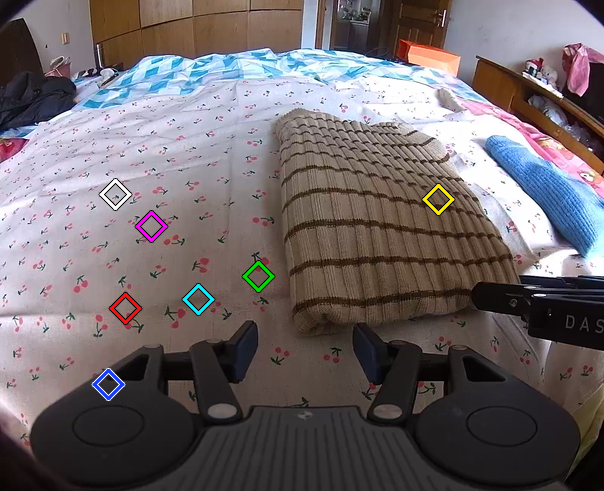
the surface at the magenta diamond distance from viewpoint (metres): 0.228
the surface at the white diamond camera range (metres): 0.262
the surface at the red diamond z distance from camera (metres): 0.176
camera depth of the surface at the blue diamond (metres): 0.059
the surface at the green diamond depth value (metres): 0.201
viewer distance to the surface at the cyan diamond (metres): 0.185
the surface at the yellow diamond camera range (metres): 0.218
